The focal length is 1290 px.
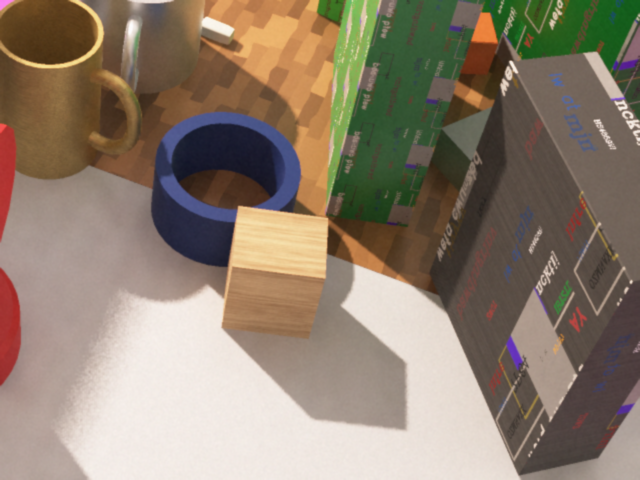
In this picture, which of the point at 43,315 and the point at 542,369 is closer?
the point at 542,369

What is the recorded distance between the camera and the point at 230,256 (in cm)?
83.3

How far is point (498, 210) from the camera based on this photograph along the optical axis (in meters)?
0.771

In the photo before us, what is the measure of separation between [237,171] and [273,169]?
3.8 centimetres

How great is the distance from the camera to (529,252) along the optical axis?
74.1 centimetres

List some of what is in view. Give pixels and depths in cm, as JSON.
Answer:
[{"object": "block", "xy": [275, 272], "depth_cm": 78.3}]

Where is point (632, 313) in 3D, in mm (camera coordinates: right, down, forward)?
(162, 38, 669)

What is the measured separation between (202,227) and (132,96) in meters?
0.096

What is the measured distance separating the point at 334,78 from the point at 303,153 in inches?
2.91

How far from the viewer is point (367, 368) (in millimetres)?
830

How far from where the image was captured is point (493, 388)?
813mm

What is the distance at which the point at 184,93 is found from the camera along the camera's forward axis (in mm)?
955

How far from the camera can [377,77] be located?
79.7cm

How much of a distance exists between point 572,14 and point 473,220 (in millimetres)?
214

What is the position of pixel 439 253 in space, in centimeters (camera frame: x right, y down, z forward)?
(8.0, 0.9, 86.4)

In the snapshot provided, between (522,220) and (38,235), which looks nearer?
(522,220)

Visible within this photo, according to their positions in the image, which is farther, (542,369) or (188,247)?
(188,247)

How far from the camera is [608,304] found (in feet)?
2.184
